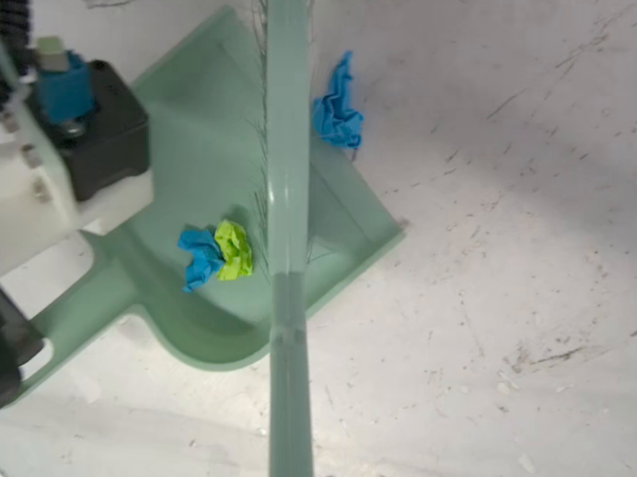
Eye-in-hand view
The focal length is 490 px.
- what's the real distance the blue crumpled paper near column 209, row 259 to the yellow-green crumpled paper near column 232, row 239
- 0.6 inches
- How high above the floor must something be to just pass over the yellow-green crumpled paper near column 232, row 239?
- 0.6 inches
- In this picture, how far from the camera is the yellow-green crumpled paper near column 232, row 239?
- 10.1 inches
